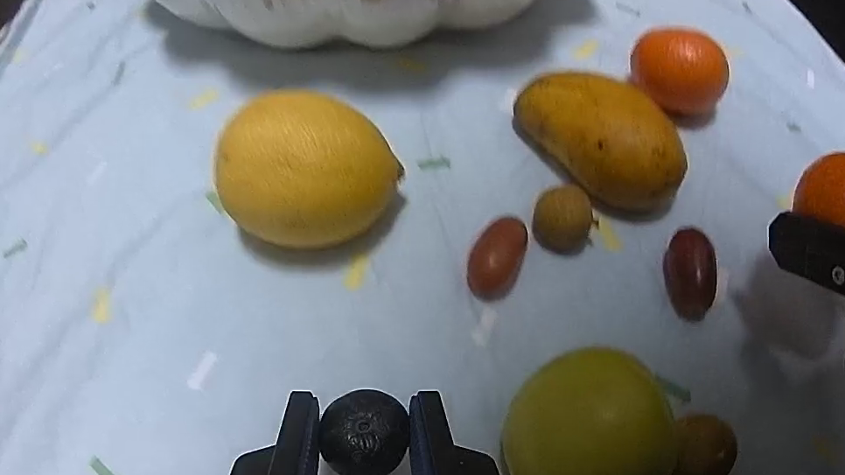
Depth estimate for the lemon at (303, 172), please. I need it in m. 0.162 m.
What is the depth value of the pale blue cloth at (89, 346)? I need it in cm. 18.2 cm.
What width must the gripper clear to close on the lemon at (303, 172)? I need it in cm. 6.0 cm.
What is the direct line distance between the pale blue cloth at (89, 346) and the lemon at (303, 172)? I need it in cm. 10.5 cm.
